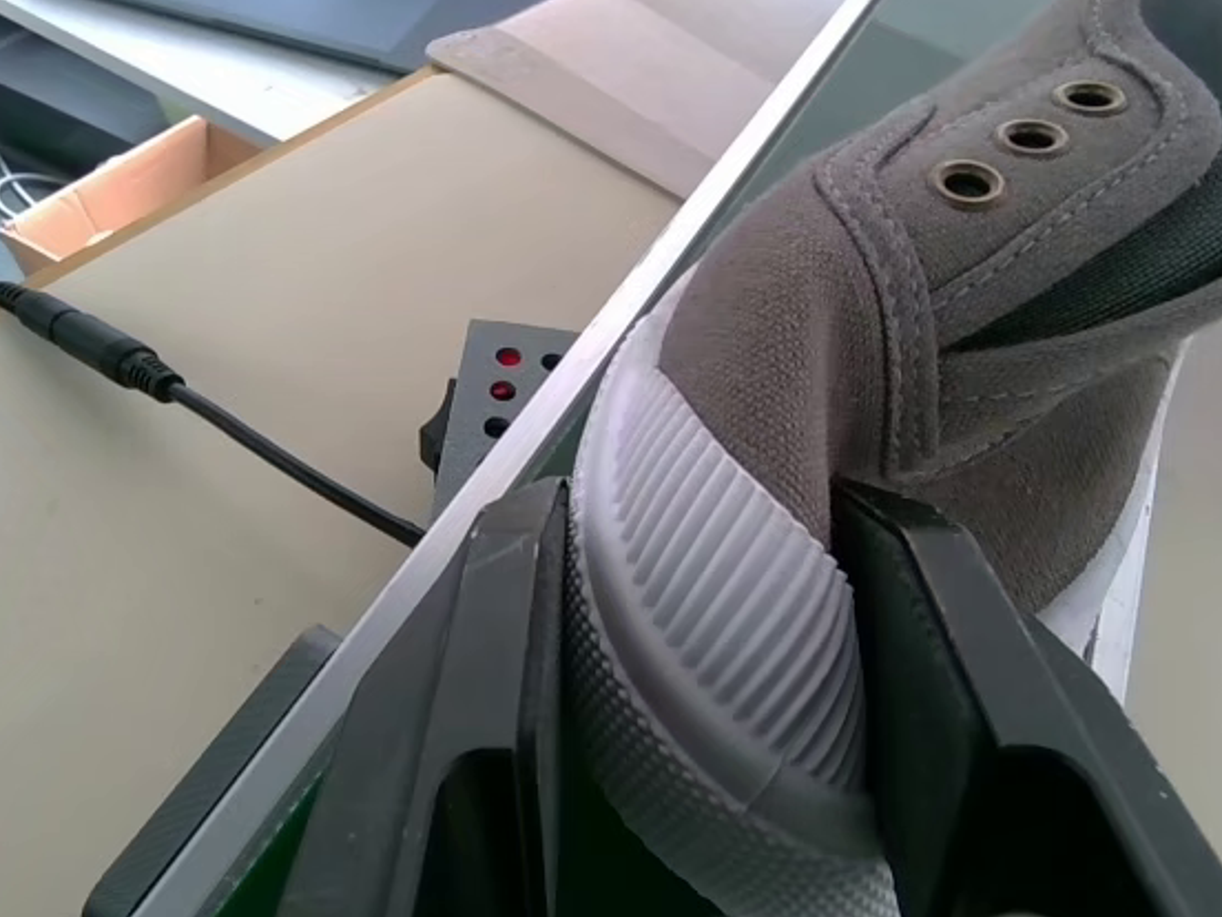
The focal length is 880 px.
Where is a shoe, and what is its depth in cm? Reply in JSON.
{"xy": [948, 315], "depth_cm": 8.8}
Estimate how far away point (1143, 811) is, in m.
0.059
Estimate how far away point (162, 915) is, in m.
0.100
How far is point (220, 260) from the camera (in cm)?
24.1
